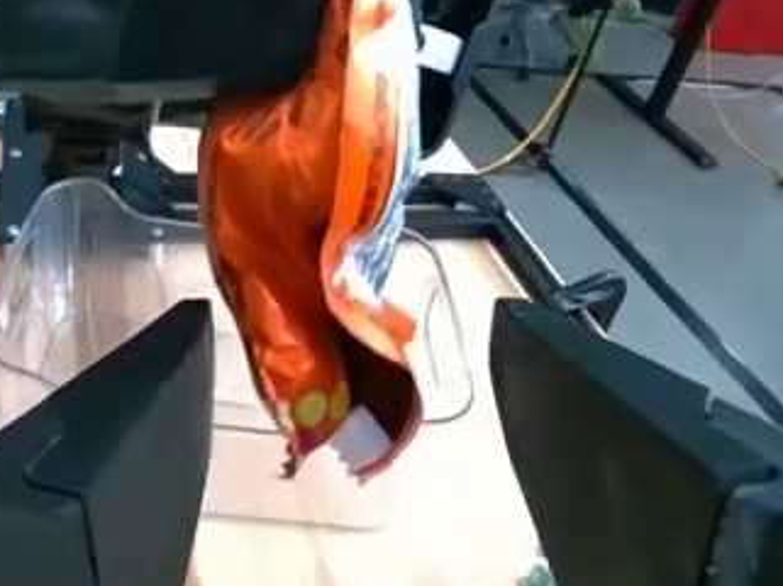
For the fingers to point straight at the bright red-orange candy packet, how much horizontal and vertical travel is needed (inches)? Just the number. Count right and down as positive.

-0.3, -1.0

